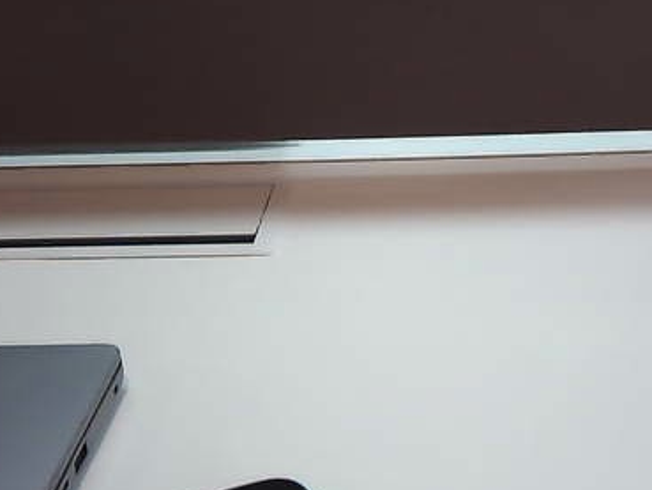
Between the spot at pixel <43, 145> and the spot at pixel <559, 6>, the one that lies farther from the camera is the spot at pixel <43, 145>.
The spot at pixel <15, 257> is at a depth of 527 millimetres.
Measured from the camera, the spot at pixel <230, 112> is 615 millimetres away.
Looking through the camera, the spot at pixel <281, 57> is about 587 millimetres away.
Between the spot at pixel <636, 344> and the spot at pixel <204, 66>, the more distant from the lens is the spot at pixel <204, 66>.
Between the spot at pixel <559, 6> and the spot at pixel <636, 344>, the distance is 266 millimetres.
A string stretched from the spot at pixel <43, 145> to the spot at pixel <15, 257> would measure 149 millimetres.
